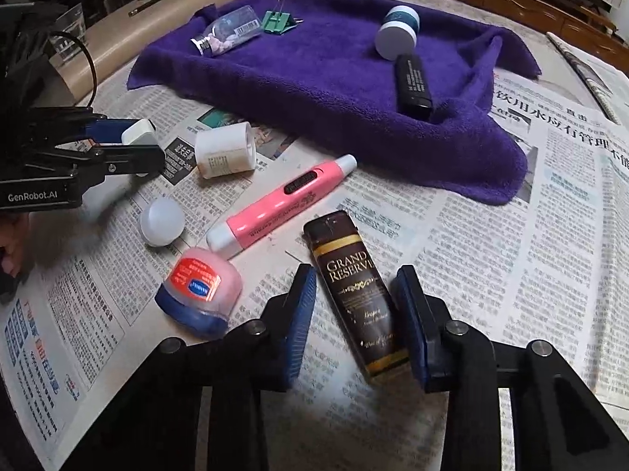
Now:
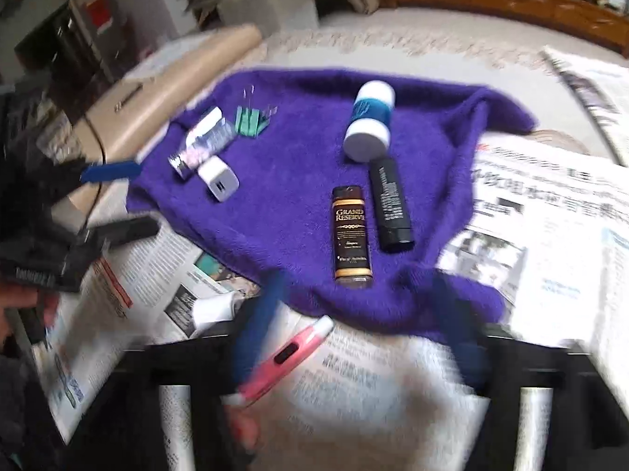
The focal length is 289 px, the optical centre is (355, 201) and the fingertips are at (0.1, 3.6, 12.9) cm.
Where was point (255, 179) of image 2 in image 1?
[280, 58]
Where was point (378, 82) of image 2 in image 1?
[406, 7]
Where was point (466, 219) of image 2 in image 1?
[485, 106]
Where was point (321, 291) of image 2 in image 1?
[355, 108]
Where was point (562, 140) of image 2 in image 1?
[562, 91]
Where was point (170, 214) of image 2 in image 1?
[186, 71]
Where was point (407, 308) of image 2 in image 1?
[452, 129]
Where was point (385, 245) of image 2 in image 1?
[407, 106]
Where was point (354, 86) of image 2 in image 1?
[381, 11]
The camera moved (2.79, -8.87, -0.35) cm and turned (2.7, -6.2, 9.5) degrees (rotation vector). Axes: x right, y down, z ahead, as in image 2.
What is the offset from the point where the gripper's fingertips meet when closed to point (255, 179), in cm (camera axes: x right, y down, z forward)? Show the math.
Same point in image 1: (280, 58)
Lens distortion: too large to triangulate
Estimated depth ≈ 25.5 cm
Right of the camera ≈ -9.3 cm
Down from the camera ≈ -2.0 cm
From the fingertips = (right, down, depth) - fingertips = (-9.3, -2.0, 25.5) - (0.1, 3.6, 12.9) = (-9.4, -5.6, 12.6) cm
Would closing now pinch that exact spot? no
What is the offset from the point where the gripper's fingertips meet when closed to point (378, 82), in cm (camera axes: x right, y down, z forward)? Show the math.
Same point in image 1: (406, 7)
Lens distortion: too large to triangulate
Estimated depth ≈ 25.6 cm
Right of the camera ≈ 2.2 cm
Down from the camera ≈ -11.2 cm
From the fingertips = (right, down, depth) - fingertips = (2.2, -11.2, 25.6) - (0.1, 3.6, 12.9) = (2.1, -14.8, 12.7) cm
Would closing now pinch that exact spot? no
